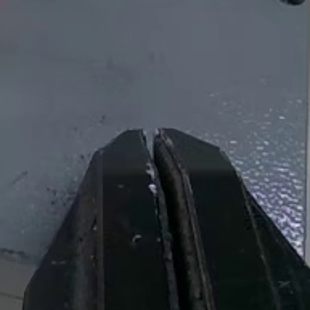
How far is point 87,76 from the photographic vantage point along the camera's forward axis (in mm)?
112

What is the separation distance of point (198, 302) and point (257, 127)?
2.18 inches

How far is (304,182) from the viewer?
0.107 metres

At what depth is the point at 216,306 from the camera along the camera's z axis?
0.206 ft

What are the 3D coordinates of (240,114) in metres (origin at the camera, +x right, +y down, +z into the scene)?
(0.015, -0.007, 0.116)

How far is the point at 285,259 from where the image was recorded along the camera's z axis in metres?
0.070

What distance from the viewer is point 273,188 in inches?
4.17

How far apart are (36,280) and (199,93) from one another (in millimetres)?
58

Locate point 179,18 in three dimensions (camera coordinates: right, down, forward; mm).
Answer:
(4, -27, 124)

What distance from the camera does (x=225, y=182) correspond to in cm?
7.8

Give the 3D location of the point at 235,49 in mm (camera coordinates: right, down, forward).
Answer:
(15, -21, 124)

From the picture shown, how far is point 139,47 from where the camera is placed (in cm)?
11.8

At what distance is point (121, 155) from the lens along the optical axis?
0.087 metres

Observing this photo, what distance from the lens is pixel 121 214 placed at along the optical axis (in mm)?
72
